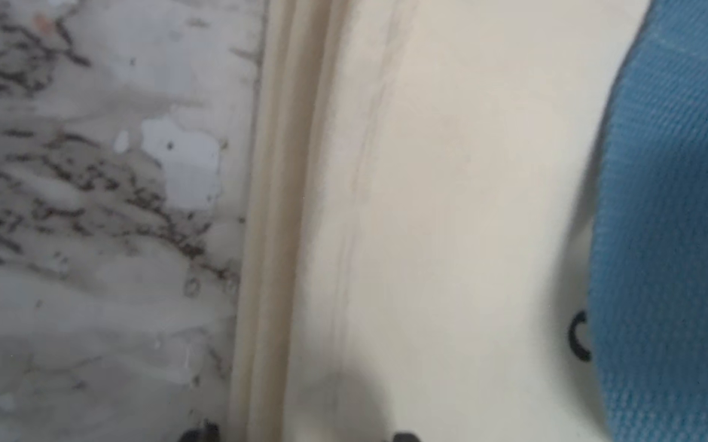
Question: the depth at the spot at x=608, y=282? Report lengths in m. Answer in JSON.
Answer: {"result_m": 0.118}

Question: More than 0.2 m between the camera and the spot at x=312, y=251? Answer in JSON.
Answer: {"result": false}

Question: Find the distance between the spot at x=502, y=124 and the camera. Report lengths in m. Answer in JSON.
Answer: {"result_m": 0.102}

